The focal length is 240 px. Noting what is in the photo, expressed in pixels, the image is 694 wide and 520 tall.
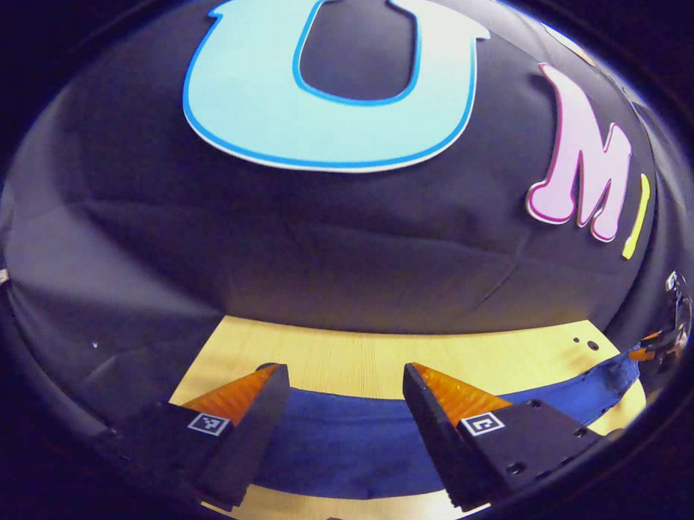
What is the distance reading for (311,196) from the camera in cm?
24.4

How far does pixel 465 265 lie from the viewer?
0.31 m

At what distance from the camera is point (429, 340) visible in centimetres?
43.5

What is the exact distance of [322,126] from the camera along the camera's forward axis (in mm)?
186

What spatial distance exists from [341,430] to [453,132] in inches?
16.70

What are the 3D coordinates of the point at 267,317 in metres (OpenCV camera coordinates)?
(-0.149, 0.123, 0.421)

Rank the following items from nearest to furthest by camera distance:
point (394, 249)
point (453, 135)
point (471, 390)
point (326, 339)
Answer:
point (471, 390) → point (453, 135) → point (394, 249) → point (326, 339)

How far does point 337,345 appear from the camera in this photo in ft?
1.35

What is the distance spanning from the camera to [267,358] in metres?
0.36

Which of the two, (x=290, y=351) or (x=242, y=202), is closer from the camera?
(x=242, y=202)

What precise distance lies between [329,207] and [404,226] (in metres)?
0.09

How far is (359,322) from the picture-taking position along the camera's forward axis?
0.41 metres

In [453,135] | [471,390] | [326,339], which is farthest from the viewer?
[326,339]

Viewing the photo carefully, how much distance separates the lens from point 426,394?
98 millimetres

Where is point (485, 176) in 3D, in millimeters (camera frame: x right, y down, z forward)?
(159, -109, 225)

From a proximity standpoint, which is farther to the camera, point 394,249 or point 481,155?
point 394,249

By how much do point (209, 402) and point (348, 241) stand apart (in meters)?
0.24

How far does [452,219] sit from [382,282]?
0.455 feet

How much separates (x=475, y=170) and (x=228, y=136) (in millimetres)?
259

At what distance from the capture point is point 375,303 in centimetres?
37.1

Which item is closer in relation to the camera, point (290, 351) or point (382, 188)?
point (382, 188)

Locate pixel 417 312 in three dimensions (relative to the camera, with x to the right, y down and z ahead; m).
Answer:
(0.122, 0.103, 0.387)

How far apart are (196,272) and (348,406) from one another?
13.00 inches
